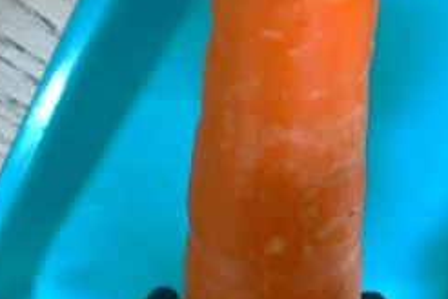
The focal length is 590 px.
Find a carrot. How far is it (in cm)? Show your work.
Pixel: (277, 159)
Edge pixels: (202, 101), (366, 112)
Apparent size = sqrt((366 - 202)**2 + (112 - 101)**2) = 164 px
Actual size ~ 2.2 cm
Distance = focal length * actual size / apparent size = 590 * 2.2 / 164 = 7.9 cm
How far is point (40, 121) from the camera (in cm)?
10.5
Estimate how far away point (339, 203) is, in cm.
7.6
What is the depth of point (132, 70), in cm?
11.2
